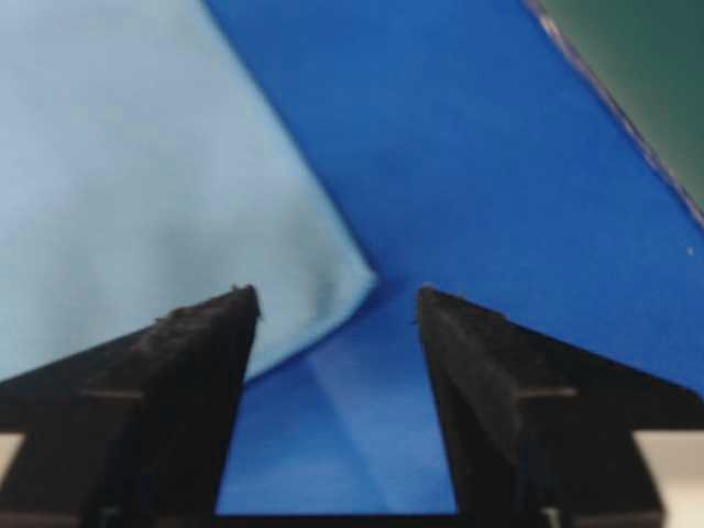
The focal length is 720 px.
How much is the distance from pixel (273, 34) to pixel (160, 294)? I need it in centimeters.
12.4 centimeters.

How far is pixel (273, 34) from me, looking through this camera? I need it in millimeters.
309 millimeters.

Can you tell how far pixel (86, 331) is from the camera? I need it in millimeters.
266 millimeters.

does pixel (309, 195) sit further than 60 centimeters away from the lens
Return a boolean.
False

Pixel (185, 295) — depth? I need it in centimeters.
26.8 centimeters.

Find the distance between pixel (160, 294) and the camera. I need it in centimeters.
26.9 centimeters.

